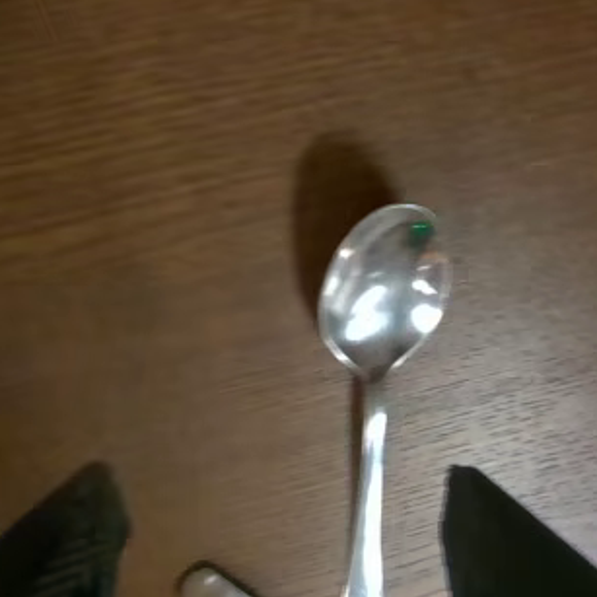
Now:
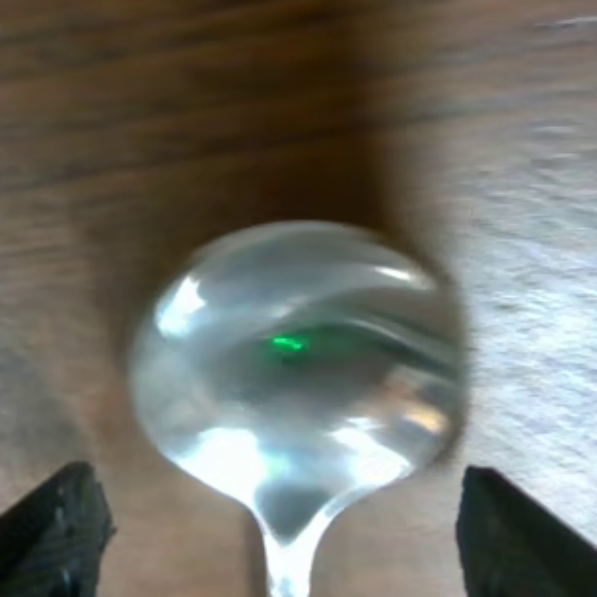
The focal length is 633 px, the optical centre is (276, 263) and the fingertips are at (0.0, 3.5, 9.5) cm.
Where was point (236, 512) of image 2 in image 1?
[350, 378]
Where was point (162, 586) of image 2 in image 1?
[308, 438]
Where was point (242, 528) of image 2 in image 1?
[351, 390]
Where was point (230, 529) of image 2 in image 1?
[345, 391]
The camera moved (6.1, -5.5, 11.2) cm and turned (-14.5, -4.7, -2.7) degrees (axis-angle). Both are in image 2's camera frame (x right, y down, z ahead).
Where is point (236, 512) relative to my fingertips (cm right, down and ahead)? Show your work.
Match in image 1: (350, 378)
Lens distortion: small
Without the rotation = (350, 378) rotated by (14.5, 4.7, 2.7) degrees = (400, 221)
Disparity in y = 221 − 512 = -291 px
Pixels from centre = 221 − 263 = -42 px
Depth = (focal length × move down − pixels from centre × move ahead) / disparity = (633 × (-5.5) − (-42) × 11.2) / (-291) = (-3481.5 − (-470.4)) / (-291) = -3011.1 / (-291) = 10.3 cm
Right of the camera = (x − centre x) × depth / focal length = (236 − 276) × 10.3 / 633 = -0.7 cm
Down from the camera = (y − centre y) × depth / focal length = (512 − 263) × 10.3 / 633 = 4.1 cm
From the fingertips = (right, down, depth) − fingertips = (-0.7, 4.1, 10.3) − (0.0, 3.5, 9.5) = (-0.7, 0.6, 0.8) cm
Between the fingers? maybe
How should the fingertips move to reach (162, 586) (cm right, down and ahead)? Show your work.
Match in image 1: (308, 438)
Lens distortion: small
Without the rotation = (308, 438) rotated by (14.5, 4.7, 2.7) degrees = (354, 277)
Disparity in y = 277 − 586 = -309 px
Pixels from centre = 277 − 263 = 14 px
Depth = (focal length × move down − pixels from centre × move ahead) / disparity = (633 × (-5.5) − 14 × 11.2) / (-309) = (-3481.5 − 156.8) / (-309) = -3638.3 / (-309) = 11.8 cm
Right of the camera = (x − centre x) × depth / focal length = (162 − 276) × 11.8 / 633 = -2.1 cm
Down from the camera = (y − centre y) × depth / focal length = (586 − 263) × 11.8 / 633 = 6.0 cm
From the fingertips = (right, down, depth) − fingertips = (-2.1, 6.0, 11.8) − (0.0, 3.5, 9.5) = (-2.1, 2.5, 2.3) cm
Between the fingers? no
